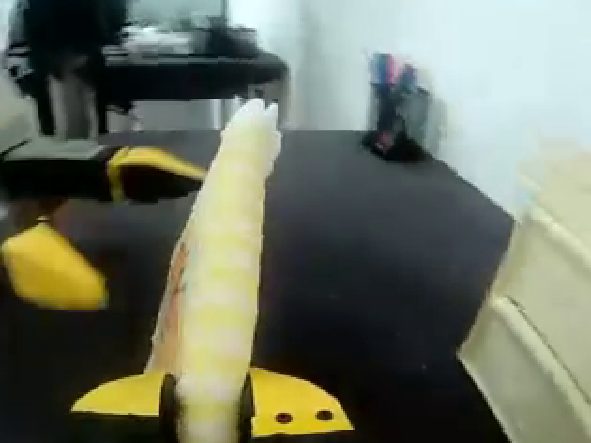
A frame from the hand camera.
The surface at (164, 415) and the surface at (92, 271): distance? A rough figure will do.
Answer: About 3 inches apart.
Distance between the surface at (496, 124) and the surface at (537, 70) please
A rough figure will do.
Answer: They're about 4 inches apart.
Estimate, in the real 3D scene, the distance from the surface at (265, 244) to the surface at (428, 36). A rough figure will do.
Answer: Straight line: 17 inches.
